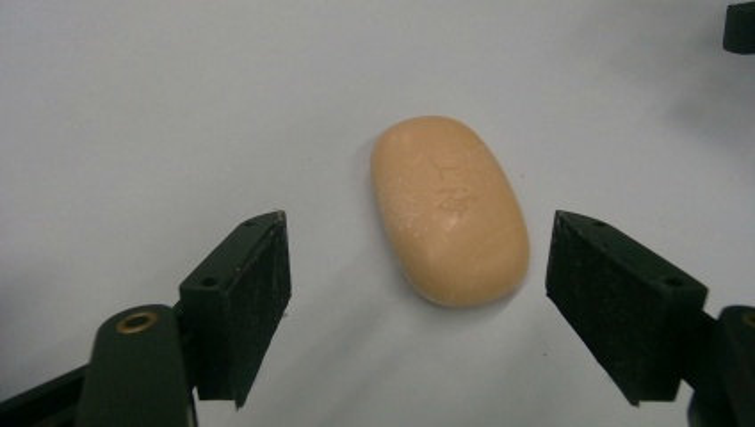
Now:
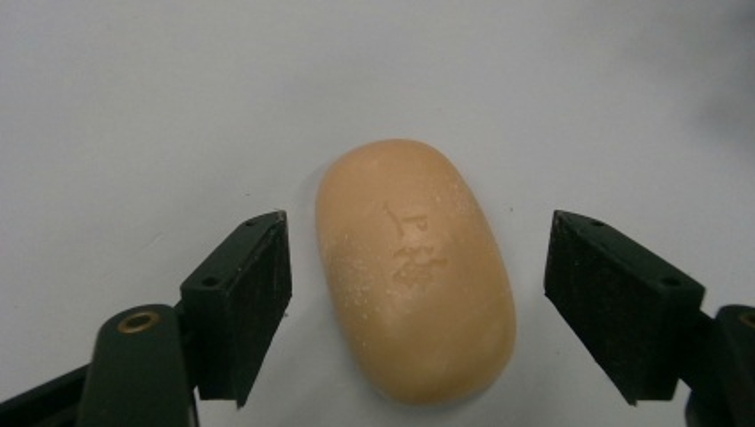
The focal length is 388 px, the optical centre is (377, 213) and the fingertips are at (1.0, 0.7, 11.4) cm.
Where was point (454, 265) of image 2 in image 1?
[483, 201]
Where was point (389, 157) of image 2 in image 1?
[428, 126]
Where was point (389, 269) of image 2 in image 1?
[434, 201]
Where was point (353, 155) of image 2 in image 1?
[398, 127]
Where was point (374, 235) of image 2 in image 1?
[421, 178]
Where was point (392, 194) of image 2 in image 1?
[434, 151]
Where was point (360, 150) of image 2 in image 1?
[403, 123]
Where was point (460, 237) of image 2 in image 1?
[486, 182]
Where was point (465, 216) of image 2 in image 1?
[490, 169]
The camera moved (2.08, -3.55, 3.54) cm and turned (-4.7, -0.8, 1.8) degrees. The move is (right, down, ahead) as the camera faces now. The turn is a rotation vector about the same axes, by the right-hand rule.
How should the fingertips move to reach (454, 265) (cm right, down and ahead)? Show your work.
Match in image 1: (483, 201)
Lens distortion: small
Without the rotation = (483, 201) rotated by (4.7, 0.8, -1.8) degrees = (489, 165)
Disparity in y = 165 - 265 = -100 px
Pixels from centre = 165 - 213 = -48 px
Depth = (focal length * move down - pixels from centre * move ahead) / disparity = (388 * (-3.55) - (-48) * 3.54) / (-100) = (-1377.4 - (-169.92)) / (-100) = -1207.48 / (-100) = 12.1 cm
Right of the camera = (x - centre x) * depth / focal length = (454 - 377) * 12.1 / 388 = 2.4 cm
Down from the camera = (y - centre y) * depth / focal length = (265 - 213) * 12.1 / 388 = 1.6 cm
Offset = (right, down, depth) - fingertips = (2.4, 1.6, 12.1) - (1.0, 0.7, 11.4) = (1.4, 0.9, 0.7) cm
Would the fingertips close on that exact spot? maybe
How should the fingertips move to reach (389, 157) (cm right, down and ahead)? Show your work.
Match in image 1: (428, 126)
Lens distortion: small
Without the rotation = (428, 126) rotated by (4.7, 0.8, -1.8) degrees = (431, 90)
Disparity in y = 90 - 157 = -67 px
Pixels from centre = 90 - 213 = -123 px
Depth = (focal length * move down - pixels from centre * move ahead) / disparity = (388 * (-3.55) - (-123) * 3.54) / (-67) = (-1377.4 - (-435.42)) / (-67) = -941.98 / (-67) = 14.1 cm
Right of the camera = (x - centre x) * depth / focal length = (389 - 377) * 14.1 / 388 = 0.4 cm
Down from the camera = (y - centre y) * depth / focal length = (157 - 213) * 14.1 / 388 = -2.0 cm
Offset = (right, down, depth) - fingertips = (0.4, -2.0, 14.1) - (1.0, 0.7, 11.4) = (-0.6, -2.7, 2.7) cm
Would the fingertips close on that exact spot? no
